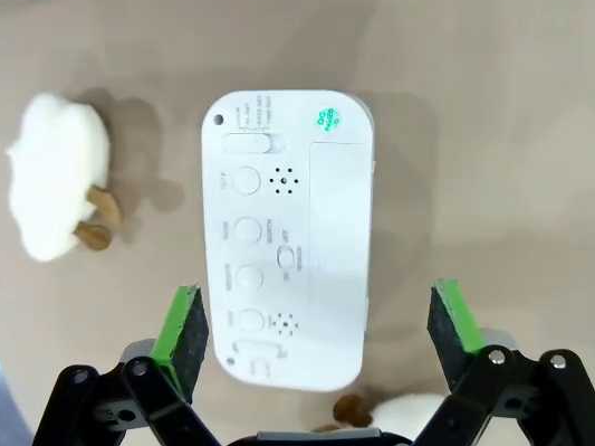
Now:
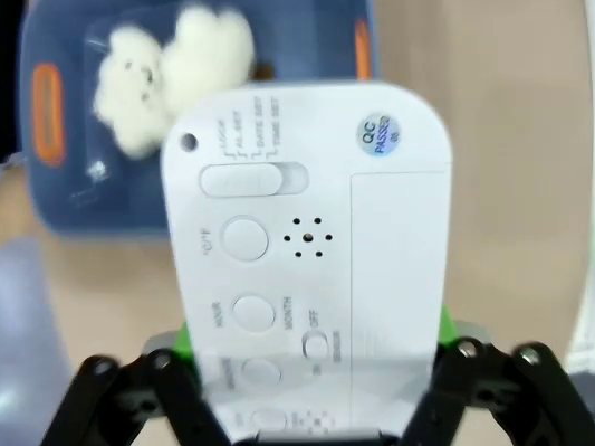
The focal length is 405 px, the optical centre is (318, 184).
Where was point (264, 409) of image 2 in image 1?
moved
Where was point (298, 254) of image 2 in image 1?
moved
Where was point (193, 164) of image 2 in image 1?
moved
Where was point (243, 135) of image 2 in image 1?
moved
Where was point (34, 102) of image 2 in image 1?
out of view
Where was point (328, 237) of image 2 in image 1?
moved
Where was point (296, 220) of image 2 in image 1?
moved
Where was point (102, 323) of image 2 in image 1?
[5, 187]
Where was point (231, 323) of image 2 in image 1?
moved
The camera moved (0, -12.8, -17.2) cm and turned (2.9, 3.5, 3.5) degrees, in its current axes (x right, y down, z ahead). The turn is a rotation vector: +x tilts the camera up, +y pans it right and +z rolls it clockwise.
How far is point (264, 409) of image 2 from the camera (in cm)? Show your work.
In image 1: it moved, so can't triangulate
Estimated depth ≈ 10.6 cm
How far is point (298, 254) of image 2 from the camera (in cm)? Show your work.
In image 1: it moved, so can't triangulate
Estimated depth ≈ 9.8 cm
